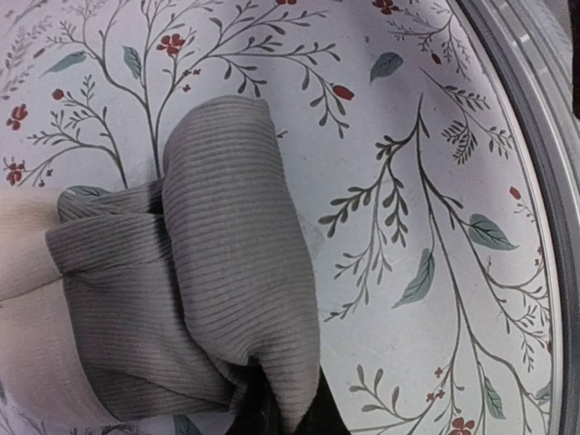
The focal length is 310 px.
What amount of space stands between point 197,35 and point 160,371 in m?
0.15

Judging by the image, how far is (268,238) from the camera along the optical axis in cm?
7.5

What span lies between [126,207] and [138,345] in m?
0.04

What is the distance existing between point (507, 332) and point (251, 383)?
0.394 ft

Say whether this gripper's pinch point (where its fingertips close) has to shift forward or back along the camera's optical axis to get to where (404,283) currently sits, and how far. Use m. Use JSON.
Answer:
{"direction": "forward", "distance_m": 0.021}

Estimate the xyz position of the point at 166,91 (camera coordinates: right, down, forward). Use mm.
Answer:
(-56, -56, 128)

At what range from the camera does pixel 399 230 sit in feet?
0.40

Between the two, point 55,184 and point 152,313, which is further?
point 55,184

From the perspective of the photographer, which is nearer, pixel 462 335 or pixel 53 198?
pixel 53 198

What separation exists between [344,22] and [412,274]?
138mm

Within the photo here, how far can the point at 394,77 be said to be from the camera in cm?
14.2

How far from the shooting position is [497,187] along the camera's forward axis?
131mm

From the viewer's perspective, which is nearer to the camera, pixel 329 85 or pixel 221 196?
pixel 221 196

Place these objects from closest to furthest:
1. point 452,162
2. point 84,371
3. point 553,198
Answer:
point 84,371 → point 452,162 → point 553,198

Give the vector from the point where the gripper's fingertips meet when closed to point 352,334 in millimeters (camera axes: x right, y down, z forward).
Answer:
(24, -6, 15)

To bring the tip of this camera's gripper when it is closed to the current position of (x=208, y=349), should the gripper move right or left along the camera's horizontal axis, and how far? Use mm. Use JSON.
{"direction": "left", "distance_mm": 20}

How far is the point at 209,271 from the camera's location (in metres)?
0.07

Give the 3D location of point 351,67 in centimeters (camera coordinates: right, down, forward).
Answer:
(3.2, -7.3, 14.0)

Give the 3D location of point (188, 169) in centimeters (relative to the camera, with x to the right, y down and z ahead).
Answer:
(-2.5, -1.1, 7.5)

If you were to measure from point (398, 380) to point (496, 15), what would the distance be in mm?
269

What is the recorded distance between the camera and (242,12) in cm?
14.5

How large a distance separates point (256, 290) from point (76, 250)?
58 millimetres

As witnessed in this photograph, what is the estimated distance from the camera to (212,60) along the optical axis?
5.30 inches

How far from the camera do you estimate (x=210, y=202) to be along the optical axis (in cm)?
7.2

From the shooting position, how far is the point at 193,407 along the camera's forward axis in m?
0.08

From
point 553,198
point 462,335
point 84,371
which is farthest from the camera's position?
point 553,198

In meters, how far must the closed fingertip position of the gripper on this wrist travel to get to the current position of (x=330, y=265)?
0.04
